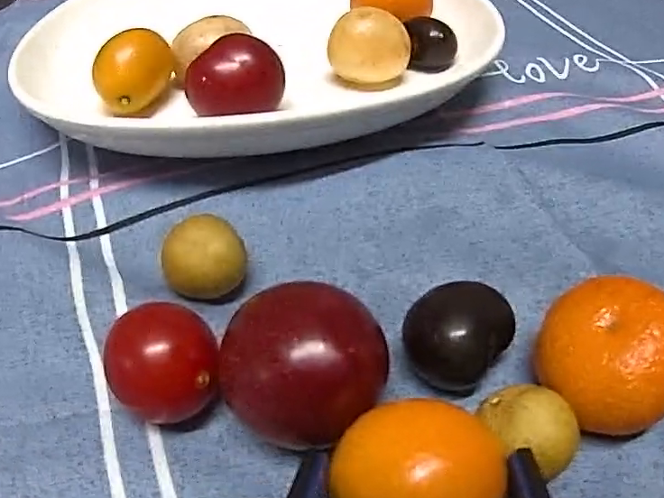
### Camera's view: is rightward or leftward the way to push the dark plum at pixel (456, 335) so it ends up touching the big mandarin at pixel (614, 353)?
rightward

### If someone blew on the dark plum at pixel (456, 335) from the side facing the middle of the photo, which way would it drift in the image, left or right?
right

### A person stands in front of the camera, facing it. Which of their hands, left or right, is nearer to the big mandarin at pixel (614, 353)?
left

